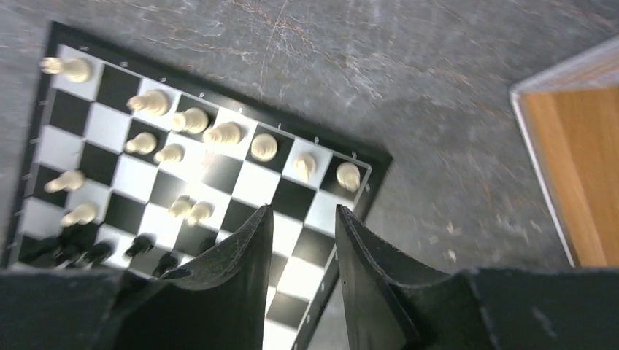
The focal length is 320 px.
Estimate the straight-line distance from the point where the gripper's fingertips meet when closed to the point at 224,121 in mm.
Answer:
129

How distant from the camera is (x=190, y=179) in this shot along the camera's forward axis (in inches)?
10.02

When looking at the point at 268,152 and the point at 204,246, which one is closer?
the point at 268,152

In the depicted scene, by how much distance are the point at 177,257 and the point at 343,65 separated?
211mm

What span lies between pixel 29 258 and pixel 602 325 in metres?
0.36

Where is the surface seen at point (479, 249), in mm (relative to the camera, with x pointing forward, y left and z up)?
(279, -154, -66)

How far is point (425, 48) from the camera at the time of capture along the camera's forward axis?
24.8 centimetres

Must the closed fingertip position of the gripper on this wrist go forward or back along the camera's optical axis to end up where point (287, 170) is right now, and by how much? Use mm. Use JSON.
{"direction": "forward", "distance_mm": 103}

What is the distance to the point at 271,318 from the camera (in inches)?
10.92

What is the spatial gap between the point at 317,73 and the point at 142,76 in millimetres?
135

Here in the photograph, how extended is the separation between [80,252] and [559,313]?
0.33 m

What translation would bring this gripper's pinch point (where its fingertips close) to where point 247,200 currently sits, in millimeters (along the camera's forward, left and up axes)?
(107, 47, -2)

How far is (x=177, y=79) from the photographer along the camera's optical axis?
0.788 ft

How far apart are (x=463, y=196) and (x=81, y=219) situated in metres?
0.32

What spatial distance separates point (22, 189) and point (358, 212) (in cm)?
27.9

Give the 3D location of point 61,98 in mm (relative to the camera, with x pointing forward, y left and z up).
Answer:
(244, 193, 60)

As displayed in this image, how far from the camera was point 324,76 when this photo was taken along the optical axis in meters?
0.25

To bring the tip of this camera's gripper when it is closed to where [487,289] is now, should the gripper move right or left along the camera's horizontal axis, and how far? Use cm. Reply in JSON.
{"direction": "right", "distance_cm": 2.1}

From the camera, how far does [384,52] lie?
0.819 ft

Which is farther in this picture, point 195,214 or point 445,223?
point 445,223

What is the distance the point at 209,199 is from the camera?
0.26 meters

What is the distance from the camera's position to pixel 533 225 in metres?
0.27

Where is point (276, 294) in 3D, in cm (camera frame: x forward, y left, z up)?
(27.3, 2.8, -10.4)

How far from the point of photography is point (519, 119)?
0.25 meters
